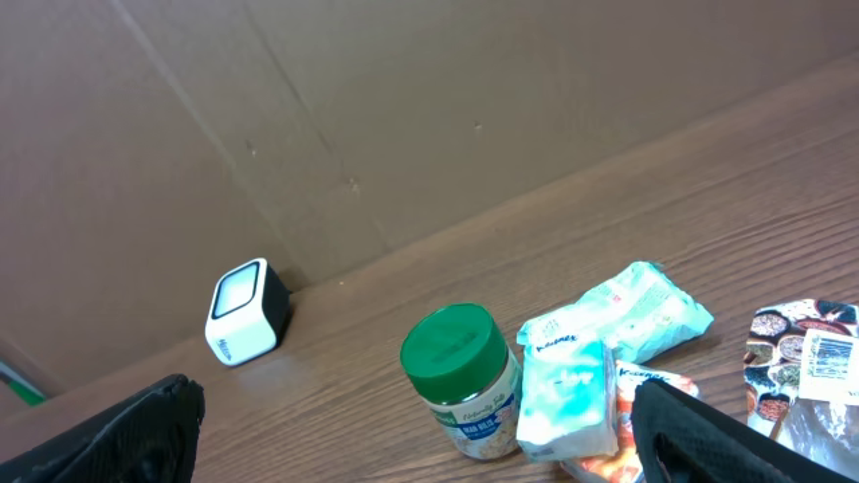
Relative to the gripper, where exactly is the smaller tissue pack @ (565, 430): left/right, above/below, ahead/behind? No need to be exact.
Right 7 cm / down 11 cm / forward 9 cm.
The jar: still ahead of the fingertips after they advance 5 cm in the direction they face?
Yes.
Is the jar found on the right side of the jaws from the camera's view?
Yes.
